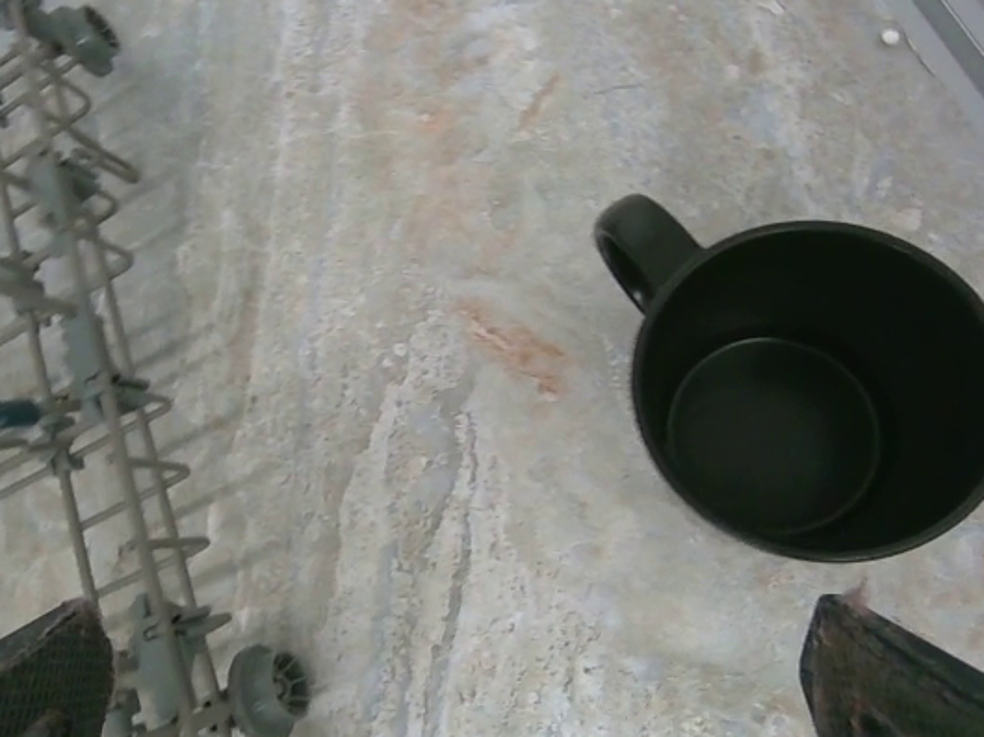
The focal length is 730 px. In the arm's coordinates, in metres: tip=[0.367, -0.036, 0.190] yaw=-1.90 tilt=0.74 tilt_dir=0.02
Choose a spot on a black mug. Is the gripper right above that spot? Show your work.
Black mug: pixel (827, 388)
Going straight down, the gripper lands at: (603, 580)
Error right in the image ~ 0.079 m
Error up in the image ~ 0.064 m
Image right, in the arm's axes = (cos(yaw), sin(yaw)) = (cos(-1.90), sin(-1.90)) = (-0.323, -0.946)
Image up, in the arm's axes = (-sin(yaw), cos(yaw)) = (0.946, -0.323)
Move = error right * image right + error up * image up = 0.079 * (-0.323, -0.946) + 0.064 * (0.946, -0.323) = (0.035, -0.095) m
New position = tip + move = (0.367, -0.036) + (0.035, -0.095) = (0.402, -0.131) m
Distance to move = sqrt(0.035**2 + (-0.095)**2) = 0.101 m
Lined up (within 0.02 m)? 0.101 >= 0.02, so no
